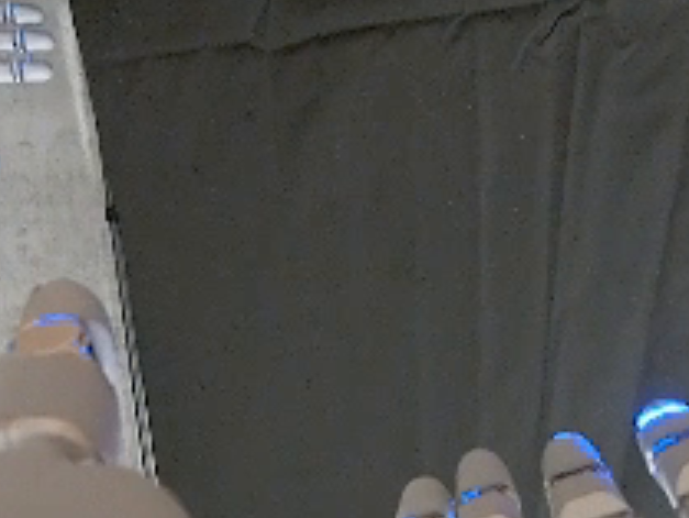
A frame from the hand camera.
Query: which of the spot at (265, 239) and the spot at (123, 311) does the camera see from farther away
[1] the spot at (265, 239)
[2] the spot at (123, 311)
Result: [2] the spot at (123, 311)
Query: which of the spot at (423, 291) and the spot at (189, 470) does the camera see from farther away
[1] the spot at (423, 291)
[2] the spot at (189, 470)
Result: [2] the spot at (189, 470)
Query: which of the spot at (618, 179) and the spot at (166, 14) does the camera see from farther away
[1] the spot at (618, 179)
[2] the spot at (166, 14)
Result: [2] the spot at (166, 14)
